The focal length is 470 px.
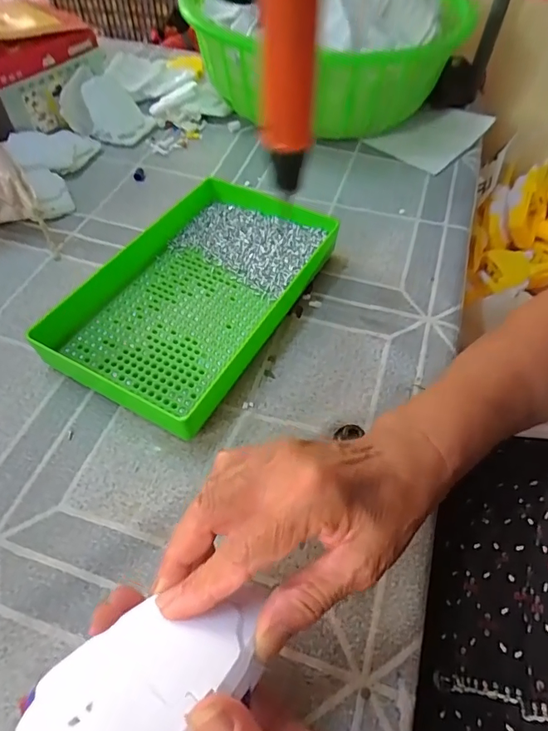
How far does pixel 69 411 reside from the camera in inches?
13.29

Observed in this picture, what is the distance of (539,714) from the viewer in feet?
0.644

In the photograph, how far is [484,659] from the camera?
9.68 inches

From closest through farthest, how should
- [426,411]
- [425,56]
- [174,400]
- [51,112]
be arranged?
[426,411] < [174,400] < [425,56] < [51,112]

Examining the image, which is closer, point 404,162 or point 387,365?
point 387,365

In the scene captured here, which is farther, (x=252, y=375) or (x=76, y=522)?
(x=252, y=375)

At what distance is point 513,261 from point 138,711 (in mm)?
571

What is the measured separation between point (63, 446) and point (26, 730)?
18.6 centimetres

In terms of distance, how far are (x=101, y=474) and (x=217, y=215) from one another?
255mm

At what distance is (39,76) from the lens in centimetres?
45.8

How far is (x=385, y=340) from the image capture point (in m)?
0.380

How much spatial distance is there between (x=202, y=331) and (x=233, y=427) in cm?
8.5

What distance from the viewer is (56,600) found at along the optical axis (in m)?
0.266

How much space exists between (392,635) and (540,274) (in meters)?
0.461

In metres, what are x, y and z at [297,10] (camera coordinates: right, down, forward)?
(0.011, -0.166, 0.218)

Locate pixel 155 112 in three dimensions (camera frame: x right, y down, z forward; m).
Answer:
(-0.134, -0.287, 0.529)

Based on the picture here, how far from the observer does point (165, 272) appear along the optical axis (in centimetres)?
40.5

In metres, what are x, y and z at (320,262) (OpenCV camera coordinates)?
(0.040, -0.089, 0.399)

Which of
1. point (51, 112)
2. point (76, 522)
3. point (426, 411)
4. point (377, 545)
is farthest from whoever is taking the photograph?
point (51, 112)

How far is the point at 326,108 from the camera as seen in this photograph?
0.463m

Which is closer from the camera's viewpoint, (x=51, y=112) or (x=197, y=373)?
(x=197, y=373)

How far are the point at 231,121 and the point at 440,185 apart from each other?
24.2 cm

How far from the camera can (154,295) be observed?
389 mm
